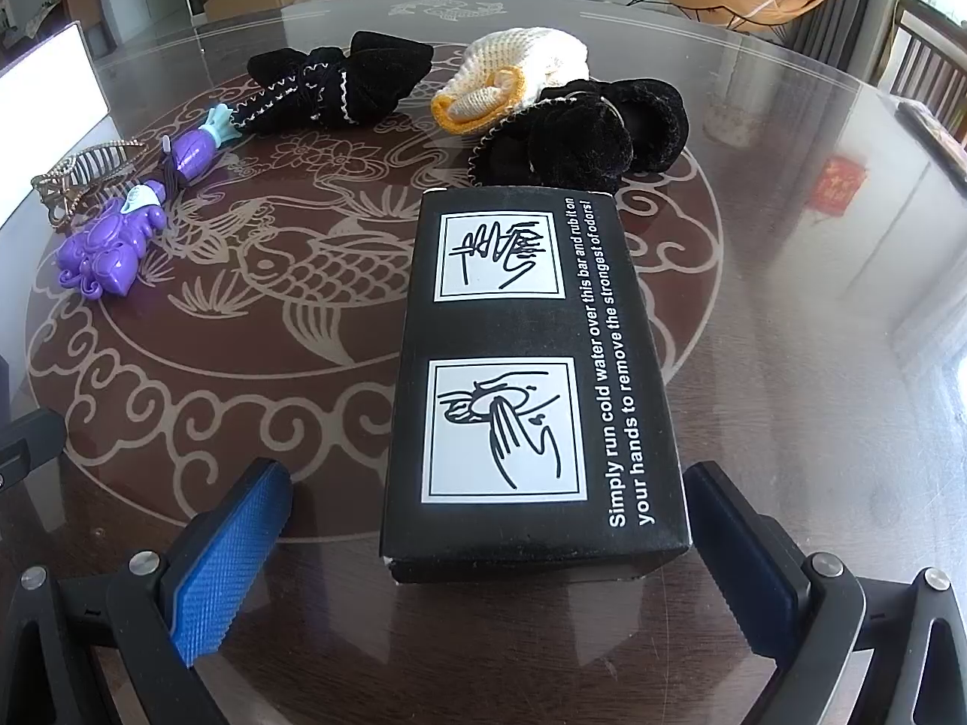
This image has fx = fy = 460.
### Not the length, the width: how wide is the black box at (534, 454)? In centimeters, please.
I'd put it at 5.8 cm.

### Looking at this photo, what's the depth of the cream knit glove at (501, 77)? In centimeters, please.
I'd estimate 16.8 cm.

